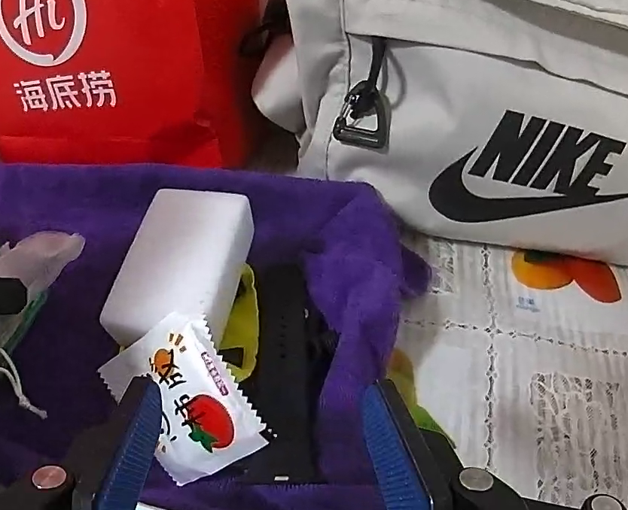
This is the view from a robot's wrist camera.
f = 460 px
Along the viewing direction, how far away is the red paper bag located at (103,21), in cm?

23.8 centimetres

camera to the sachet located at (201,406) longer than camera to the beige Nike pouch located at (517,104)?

No

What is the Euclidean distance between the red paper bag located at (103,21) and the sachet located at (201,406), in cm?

23.1 centimetres

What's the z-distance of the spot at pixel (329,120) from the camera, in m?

0.273 metres

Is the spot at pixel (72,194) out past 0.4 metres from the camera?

No

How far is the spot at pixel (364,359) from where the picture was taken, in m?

0.197 metres

